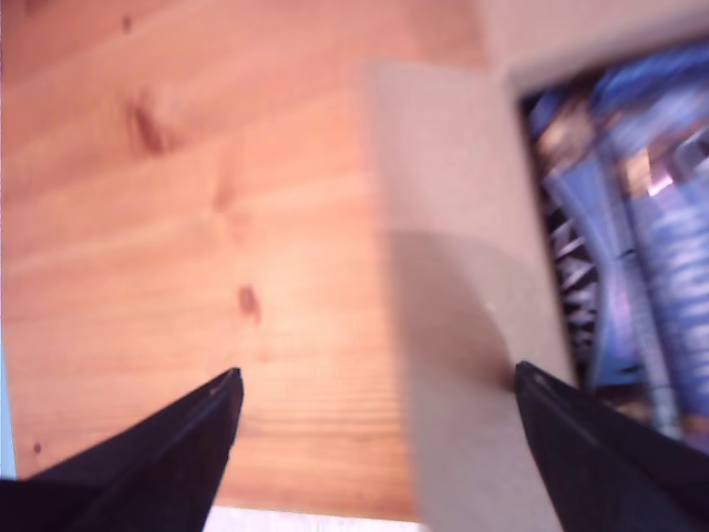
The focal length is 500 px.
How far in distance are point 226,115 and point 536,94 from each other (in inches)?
7.11

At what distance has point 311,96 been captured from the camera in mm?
276

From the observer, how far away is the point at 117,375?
34.4cm

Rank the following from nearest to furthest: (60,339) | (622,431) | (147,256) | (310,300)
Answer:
(622,431)
(310,300)
(147,256)
(60,339)

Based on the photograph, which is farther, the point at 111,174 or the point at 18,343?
the point at 18,343

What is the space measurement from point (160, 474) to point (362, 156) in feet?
0.654

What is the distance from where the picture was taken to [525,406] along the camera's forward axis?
125mm

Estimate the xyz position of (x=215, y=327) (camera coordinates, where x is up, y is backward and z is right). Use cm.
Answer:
(-3.4, -30.6, -8.9)

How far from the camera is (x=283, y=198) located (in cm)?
28.4

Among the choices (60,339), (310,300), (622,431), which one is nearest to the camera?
(622,431)

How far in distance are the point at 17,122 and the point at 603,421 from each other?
476 millimetres

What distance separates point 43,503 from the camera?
0.064 metres

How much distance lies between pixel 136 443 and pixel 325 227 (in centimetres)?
19.0

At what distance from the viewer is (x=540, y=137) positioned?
0.216m

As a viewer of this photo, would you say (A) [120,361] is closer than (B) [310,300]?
No

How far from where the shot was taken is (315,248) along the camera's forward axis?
274mm

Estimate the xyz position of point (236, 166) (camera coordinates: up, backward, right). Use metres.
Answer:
(0.063, -0.300, -0.075)

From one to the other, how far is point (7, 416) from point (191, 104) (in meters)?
0.297

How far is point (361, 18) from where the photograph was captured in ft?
0.859

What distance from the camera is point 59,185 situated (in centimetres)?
38.0

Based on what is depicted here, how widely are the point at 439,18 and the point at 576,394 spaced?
199 millimetres

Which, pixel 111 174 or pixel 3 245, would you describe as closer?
pixel 111 174

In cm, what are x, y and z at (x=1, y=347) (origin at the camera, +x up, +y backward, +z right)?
(-6.1, -40.8, -29.3)
